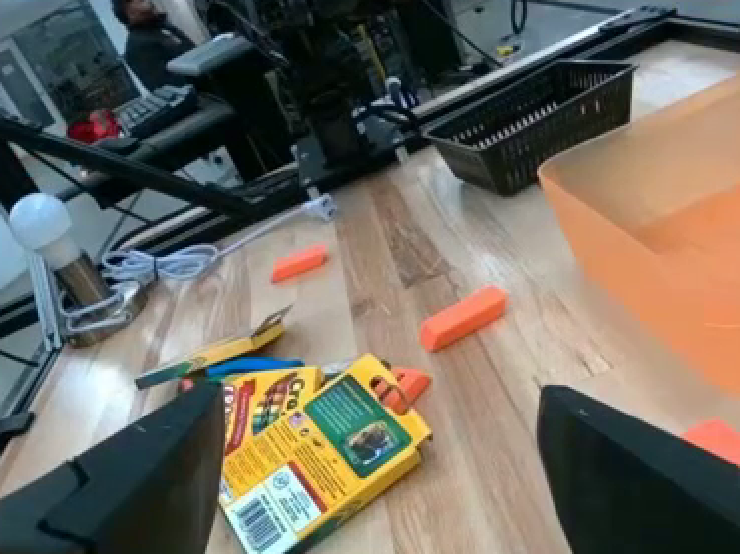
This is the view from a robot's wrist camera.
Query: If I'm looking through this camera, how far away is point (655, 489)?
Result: About 8 centimeters.
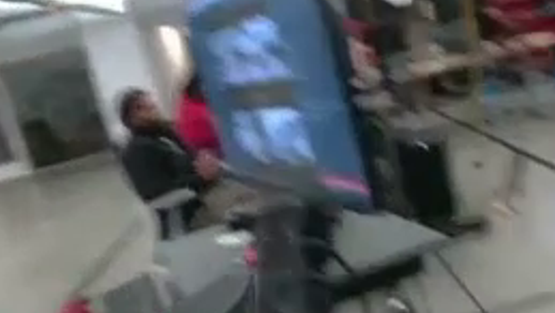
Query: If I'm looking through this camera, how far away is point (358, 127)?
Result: About 97 centimeters.
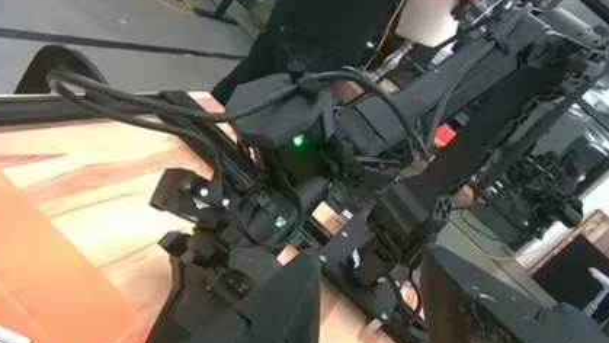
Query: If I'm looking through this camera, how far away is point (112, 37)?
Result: About 302 centimeters.
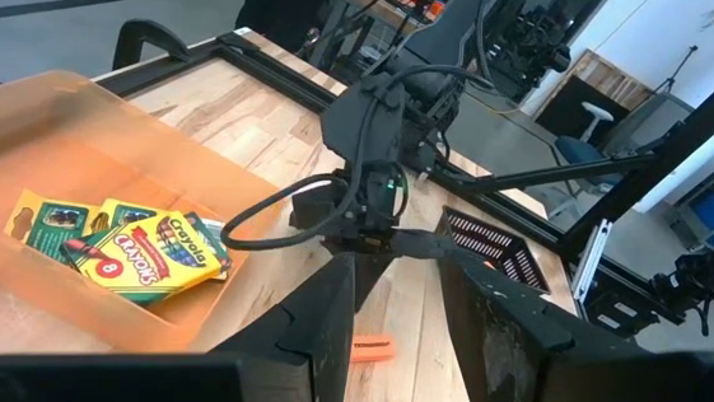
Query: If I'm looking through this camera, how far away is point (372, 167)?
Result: About 35 centimeters.
